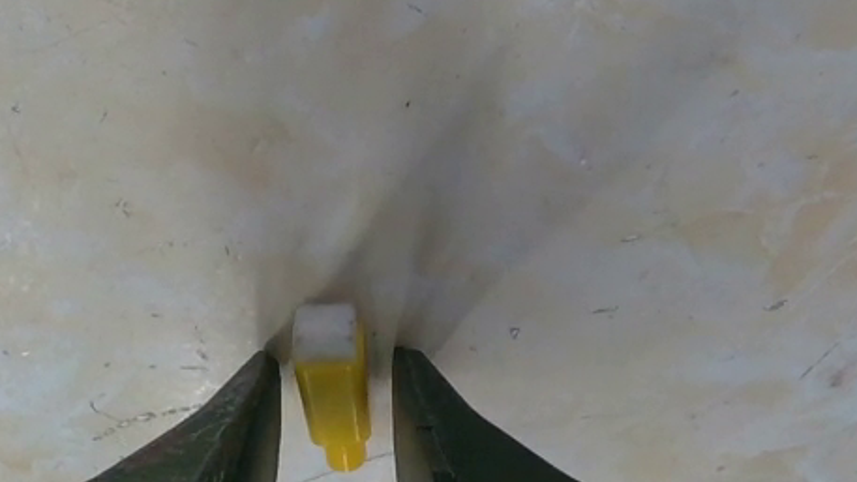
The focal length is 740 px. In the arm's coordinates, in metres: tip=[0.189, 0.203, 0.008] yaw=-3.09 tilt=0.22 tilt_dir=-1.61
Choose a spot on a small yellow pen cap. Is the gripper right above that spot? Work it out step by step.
Small yellow pen cap: at (332, 387)
Spot straight below the gripper: (337, 351)
Error right in the image ≈ -0.001 m
Error up in the image ≈ 0.001 m
Image right, in the arm's axes = (cos(yaw), sin(yaw)) = (cos(-3.09), sin(-3.09)) = (-0.999, -0.052)
Image up, in the arm's axes = (-sin(yaw), cos(yaw)) = (0.052, -0.999)
Move = error right · image right + error up · image up = -0.001 · (-0.999, -0.052) + 0.001 · (0.052, -0.999) = (0.001, -0.001) m
Goal = tip + move = (0.189, 0.203) + (0.001, -0.001) = (0.190, 0.202) m
Length of the move = √(0.001² + (-0.001)²) = 0.001 m
Lined up (within 0.02 m)? 0.001 < 0.02, so yes
